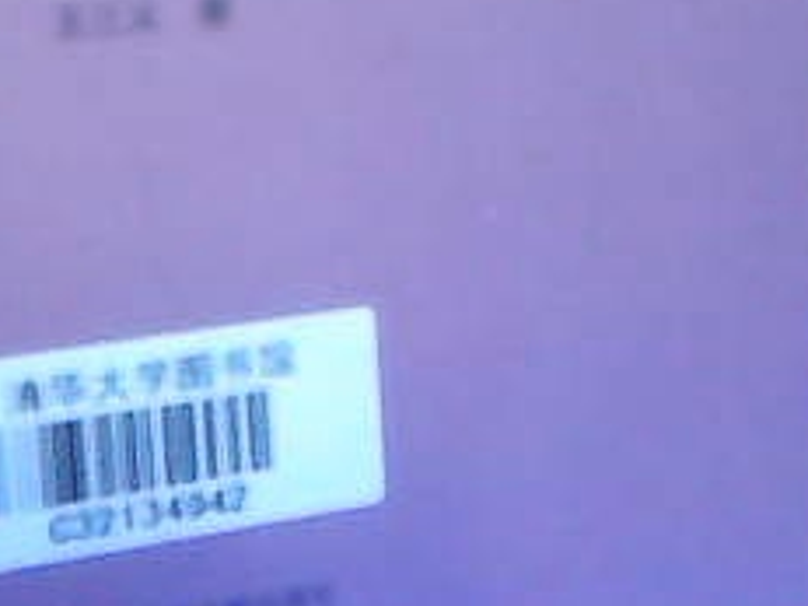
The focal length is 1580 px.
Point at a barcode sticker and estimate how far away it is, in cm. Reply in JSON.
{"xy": [78, 453], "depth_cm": 13.9}
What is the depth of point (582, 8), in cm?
15.1
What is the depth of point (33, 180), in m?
0.135
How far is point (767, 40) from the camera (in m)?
0.159
